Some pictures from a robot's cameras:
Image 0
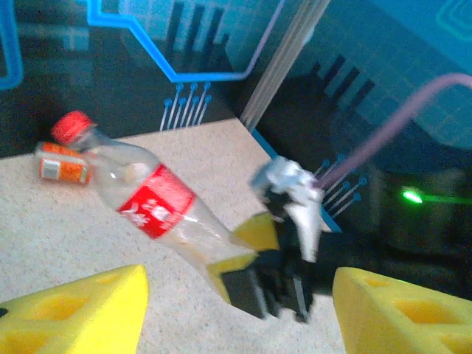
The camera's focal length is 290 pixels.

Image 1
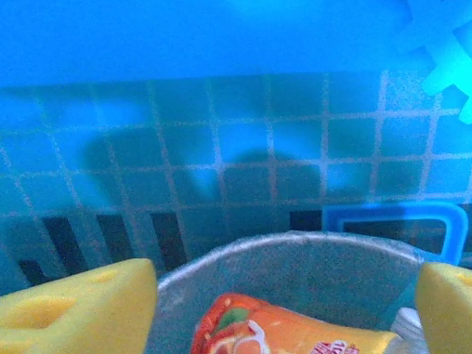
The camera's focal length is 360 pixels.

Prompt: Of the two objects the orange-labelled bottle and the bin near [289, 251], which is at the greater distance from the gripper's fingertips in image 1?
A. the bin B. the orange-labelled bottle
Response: A.

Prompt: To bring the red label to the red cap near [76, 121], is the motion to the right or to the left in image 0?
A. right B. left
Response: B.

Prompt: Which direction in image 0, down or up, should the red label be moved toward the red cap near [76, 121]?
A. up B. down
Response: A.

